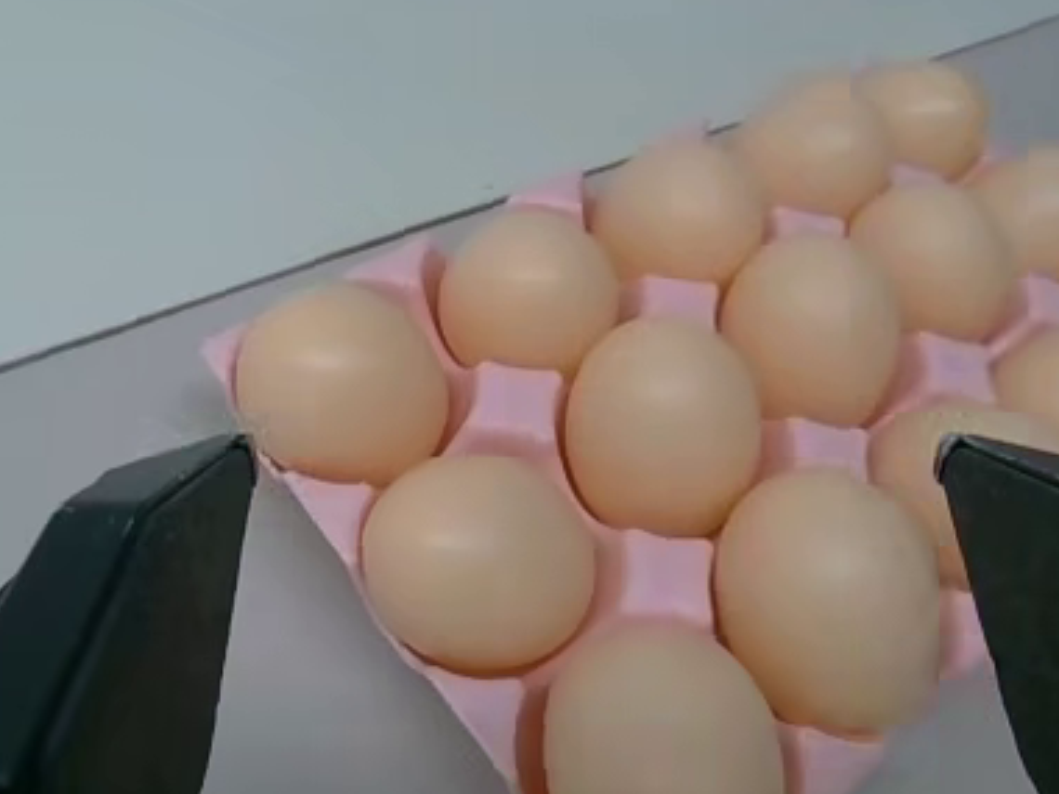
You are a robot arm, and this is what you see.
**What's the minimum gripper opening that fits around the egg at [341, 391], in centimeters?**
That'd be about 4.3 cm.

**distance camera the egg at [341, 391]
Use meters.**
Estimated at 0.214 m.

